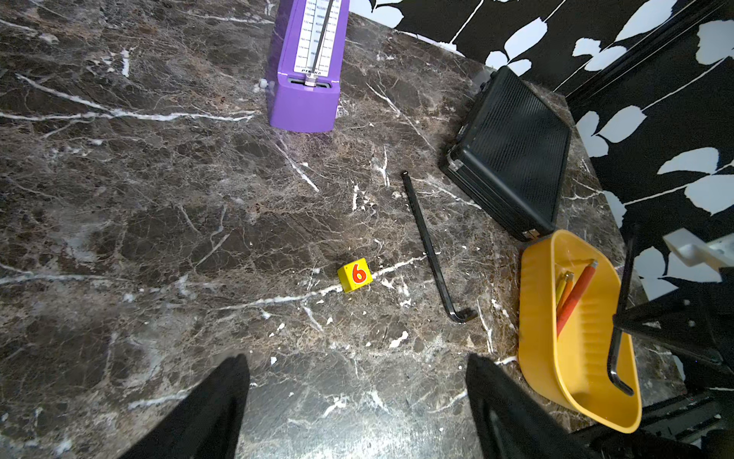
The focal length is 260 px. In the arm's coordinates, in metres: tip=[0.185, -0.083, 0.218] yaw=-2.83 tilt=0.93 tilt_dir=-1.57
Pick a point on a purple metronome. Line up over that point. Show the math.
Purple metronome: at (309, 32)
Spot straight below the gripper: (289, 351)
Gap right in the picture ≈ -0.024 m, ignoring height (the point only appears right of the landing spot because of the viewpoint)
Gap up in the picture ≈ 0.290 m
Picture right, in the arm's axes = (cos(yaw), sin(yaw)) = (cos(-2.83), sin(-2.83)) = (-0.952, -0.307)
Picture up, in the arm's axes = (-sin(yaw), cos(yaw)) = (0.307, -0.952)
Move = gap right × picture right + gap up × picture up = -0.024 × (-0.952, -0.307) + 0.290 × (0.307, -0.952) = (0.112, -0.269) m
New position = tip + move = (0.185, -0.083) + (0.112, -0.269) = (0.297, -0.352) m
Distance to move = √(0.112² + (-0.269)²) = 0.291 m
Lined up to begin with (within 0.02 m)? 0.291 ≥ 0.02, so no
